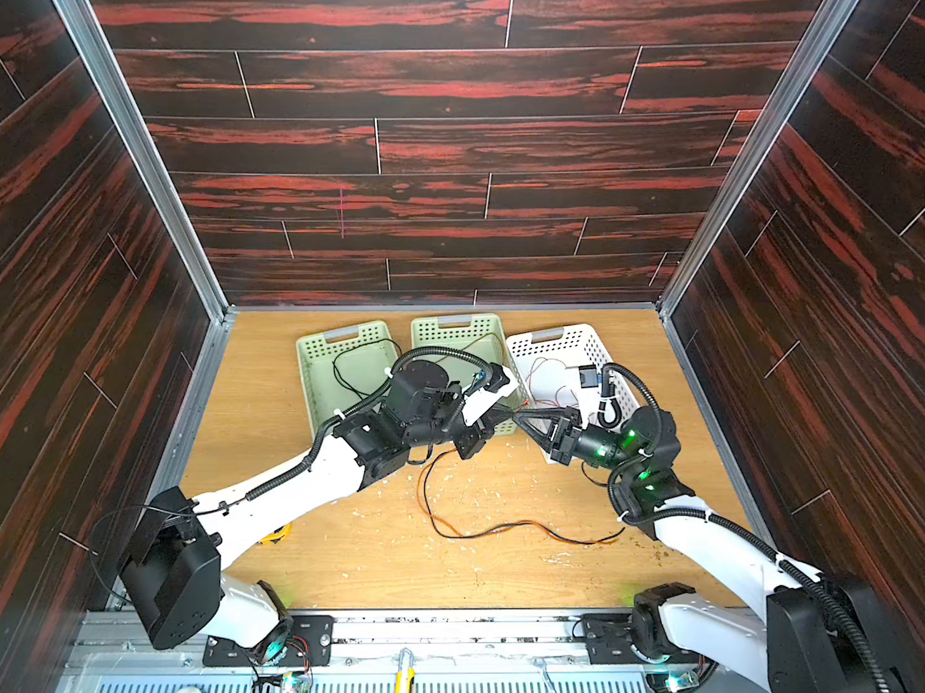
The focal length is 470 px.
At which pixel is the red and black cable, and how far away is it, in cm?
(489, 333), 111.8 cm
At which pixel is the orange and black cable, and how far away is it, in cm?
(613, 536), 85.7 cm
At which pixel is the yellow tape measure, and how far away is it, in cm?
(280, 532), 84.9 cm
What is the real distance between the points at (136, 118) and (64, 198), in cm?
23.7
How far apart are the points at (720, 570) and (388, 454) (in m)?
0.394
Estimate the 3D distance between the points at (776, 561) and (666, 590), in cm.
25.7
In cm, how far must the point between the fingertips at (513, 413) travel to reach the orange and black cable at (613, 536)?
33.6
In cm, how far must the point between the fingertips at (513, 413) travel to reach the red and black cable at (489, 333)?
39.9
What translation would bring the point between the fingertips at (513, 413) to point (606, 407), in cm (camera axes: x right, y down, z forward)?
13.0, -1.6, -4.6
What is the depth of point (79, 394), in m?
0.761
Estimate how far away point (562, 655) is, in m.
0.737
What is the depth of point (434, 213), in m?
1.016
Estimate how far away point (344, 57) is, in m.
0.786
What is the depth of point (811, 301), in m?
0.789
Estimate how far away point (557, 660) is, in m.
0.735
